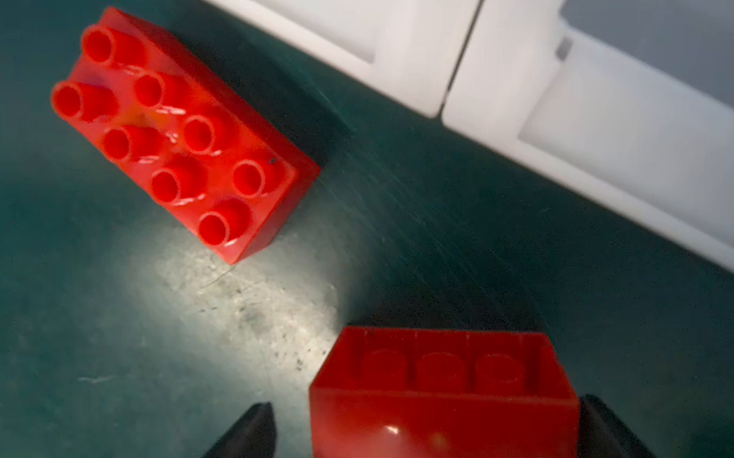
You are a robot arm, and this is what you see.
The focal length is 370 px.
From the viewpoint of this photo, the point at 328,259 is 12.1 centimetres away.
The camera sees the point at 133,447 at a depth of 14.9 centimetres.
Measured point to point, the point at 397,45 and the point at 545,455 are 9.0 centimetres apart.
